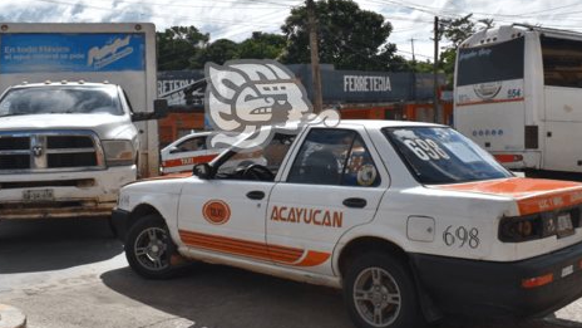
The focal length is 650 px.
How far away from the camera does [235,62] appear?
9.84 m

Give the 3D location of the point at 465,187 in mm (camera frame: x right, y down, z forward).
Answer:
(1154, 158, 4295)

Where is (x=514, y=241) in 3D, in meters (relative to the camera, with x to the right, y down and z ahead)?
(1.34, 0.47, 3.91)

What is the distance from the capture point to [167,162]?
15.4 meters

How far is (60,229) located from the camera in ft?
30.6

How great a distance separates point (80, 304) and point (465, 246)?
319 cm

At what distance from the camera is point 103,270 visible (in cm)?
660

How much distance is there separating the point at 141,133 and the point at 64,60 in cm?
226

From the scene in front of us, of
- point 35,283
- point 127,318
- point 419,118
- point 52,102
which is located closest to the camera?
point 127,318

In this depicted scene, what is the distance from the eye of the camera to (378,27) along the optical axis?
183ft

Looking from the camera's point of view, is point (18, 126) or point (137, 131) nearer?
point (18, 126)

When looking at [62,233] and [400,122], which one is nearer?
[400,122]

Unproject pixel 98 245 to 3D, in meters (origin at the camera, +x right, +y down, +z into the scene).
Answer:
(-2.40, 1.01, 7.95)

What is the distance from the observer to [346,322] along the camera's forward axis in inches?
192

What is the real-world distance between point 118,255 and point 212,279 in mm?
1689

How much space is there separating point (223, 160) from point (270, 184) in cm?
74

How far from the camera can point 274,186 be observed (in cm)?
512

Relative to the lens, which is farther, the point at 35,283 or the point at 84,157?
the point at 84,157

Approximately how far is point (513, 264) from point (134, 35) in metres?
8.78

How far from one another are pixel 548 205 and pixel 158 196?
3.42 metres

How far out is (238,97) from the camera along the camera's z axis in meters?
10.2

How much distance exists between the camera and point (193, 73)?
3726 cm

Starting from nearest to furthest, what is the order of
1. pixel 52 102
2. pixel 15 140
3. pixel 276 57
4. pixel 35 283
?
pixel 35 283 → pixel 15 140 → pixel 52 102 → pixel 276 57
